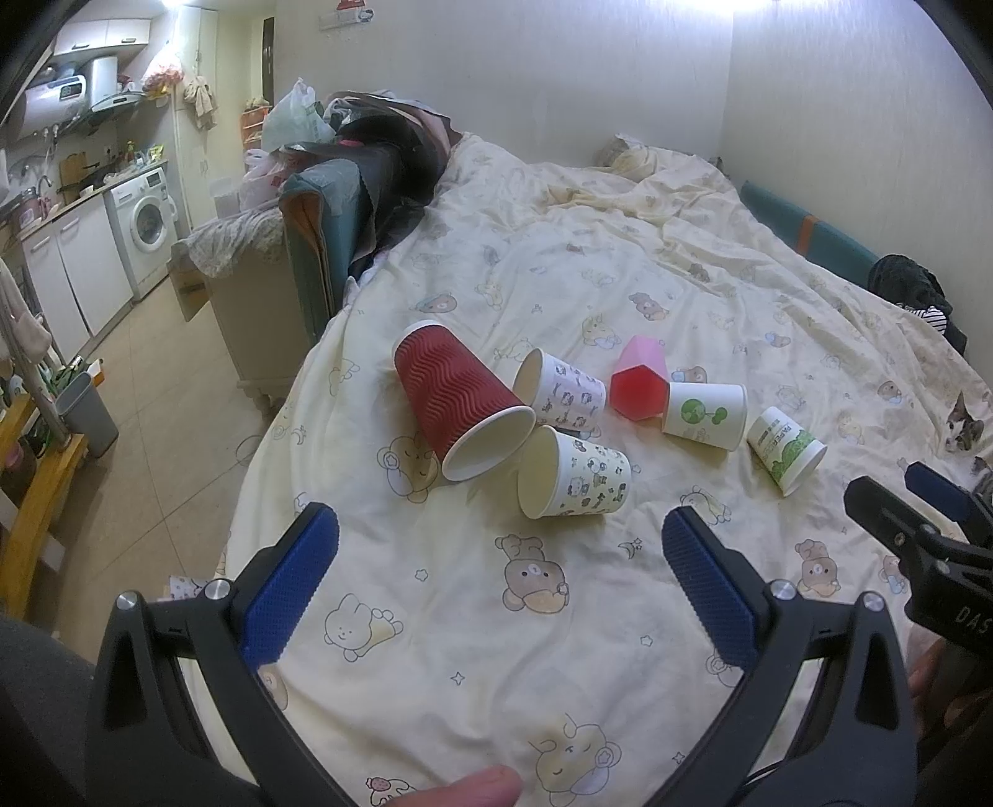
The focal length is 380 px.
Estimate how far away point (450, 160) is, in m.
1.036
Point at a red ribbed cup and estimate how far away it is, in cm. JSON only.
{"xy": [470, 418], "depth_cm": 27.3}
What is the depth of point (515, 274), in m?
0.583
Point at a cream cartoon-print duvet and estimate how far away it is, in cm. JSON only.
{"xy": [419, 671], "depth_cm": 19.0}
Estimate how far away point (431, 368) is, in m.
0.307
